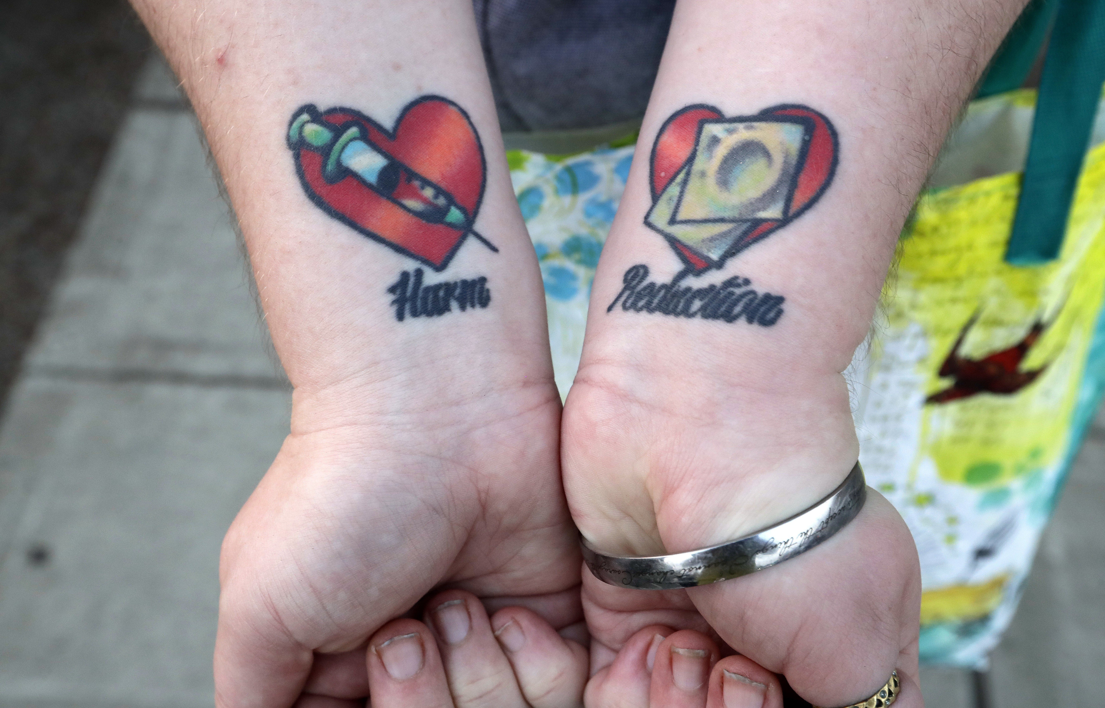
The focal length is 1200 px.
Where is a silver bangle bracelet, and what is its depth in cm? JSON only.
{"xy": [735, 550], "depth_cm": 26.3}
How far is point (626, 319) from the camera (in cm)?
28.1
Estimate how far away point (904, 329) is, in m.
0.356
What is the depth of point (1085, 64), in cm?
31.1
